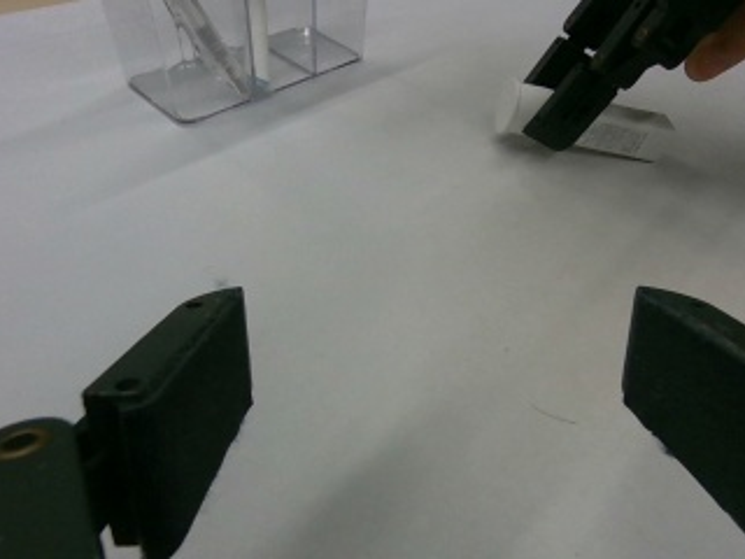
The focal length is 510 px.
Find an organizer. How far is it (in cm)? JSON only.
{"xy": [210, 52], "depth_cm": 23.3}
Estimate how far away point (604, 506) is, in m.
0.145
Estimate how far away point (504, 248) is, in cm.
21.5
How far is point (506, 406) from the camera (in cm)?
16.4
